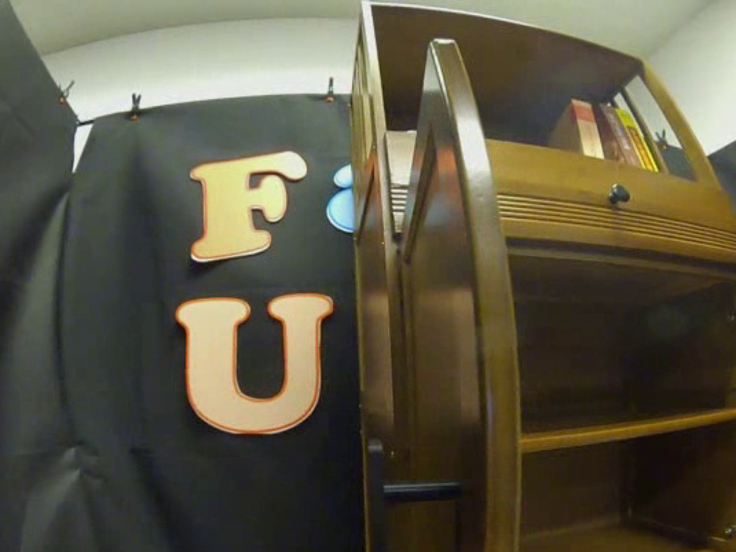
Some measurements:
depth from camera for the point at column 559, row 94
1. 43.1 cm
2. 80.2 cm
2. 80.2 cm
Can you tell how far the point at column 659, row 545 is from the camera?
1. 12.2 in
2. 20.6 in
2. 20.6 in
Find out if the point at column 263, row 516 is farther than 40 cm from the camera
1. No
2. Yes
2. Yes
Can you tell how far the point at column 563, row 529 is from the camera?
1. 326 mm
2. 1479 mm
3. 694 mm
3. 694 mm
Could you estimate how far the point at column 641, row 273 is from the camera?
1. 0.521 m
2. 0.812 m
1. 0.521 m
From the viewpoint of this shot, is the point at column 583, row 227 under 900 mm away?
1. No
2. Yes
2. Yes
